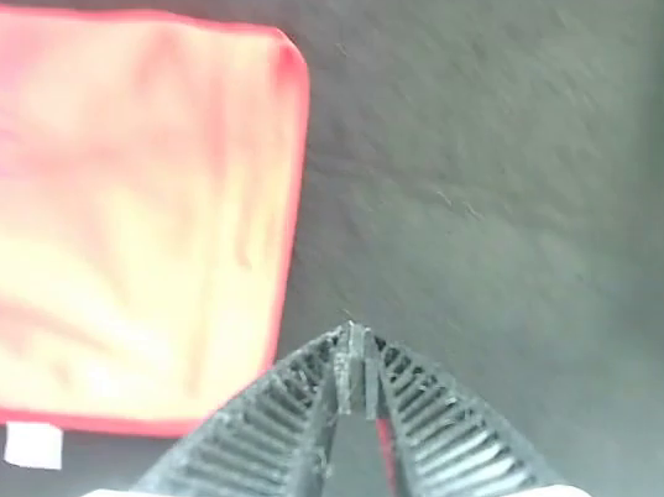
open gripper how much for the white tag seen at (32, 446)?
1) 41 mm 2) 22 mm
2

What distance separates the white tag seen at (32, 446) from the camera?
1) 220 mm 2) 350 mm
1

